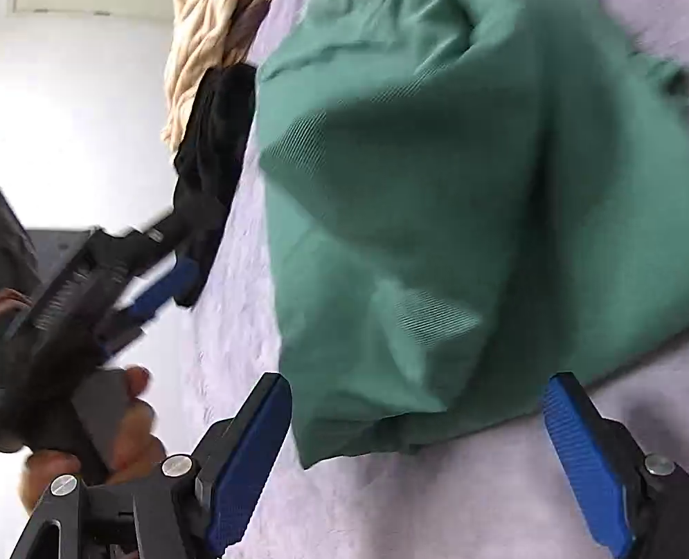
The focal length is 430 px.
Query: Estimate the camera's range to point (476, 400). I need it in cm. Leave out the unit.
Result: 14.3
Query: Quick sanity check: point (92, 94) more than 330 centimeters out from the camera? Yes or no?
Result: No
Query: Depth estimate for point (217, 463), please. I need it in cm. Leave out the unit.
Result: 7.5
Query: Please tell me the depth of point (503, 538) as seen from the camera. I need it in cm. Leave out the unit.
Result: 13.2
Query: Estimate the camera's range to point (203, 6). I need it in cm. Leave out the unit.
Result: 62.5
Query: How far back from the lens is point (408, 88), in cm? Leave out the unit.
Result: 9.5
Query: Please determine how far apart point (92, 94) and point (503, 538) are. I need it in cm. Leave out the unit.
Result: 260.2
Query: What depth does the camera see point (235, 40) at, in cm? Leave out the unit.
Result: 67.4
